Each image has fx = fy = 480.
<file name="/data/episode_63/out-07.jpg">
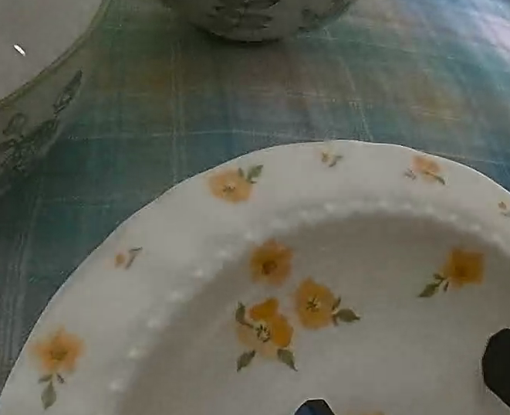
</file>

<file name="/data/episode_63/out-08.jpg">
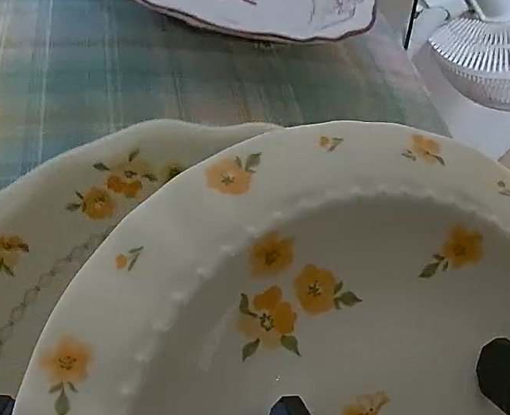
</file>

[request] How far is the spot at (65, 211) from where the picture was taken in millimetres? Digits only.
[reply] 135
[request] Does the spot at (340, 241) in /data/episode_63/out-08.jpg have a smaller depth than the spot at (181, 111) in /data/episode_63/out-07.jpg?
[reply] yes
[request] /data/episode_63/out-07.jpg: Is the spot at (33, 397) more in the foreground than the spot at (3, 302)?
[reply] yes
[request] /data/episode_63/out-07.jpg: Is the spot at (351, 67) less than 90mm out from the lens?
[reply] no
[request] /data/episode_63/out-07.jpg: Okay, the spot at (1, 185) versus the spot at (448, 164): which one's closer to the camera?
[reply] spot at (1, 185)
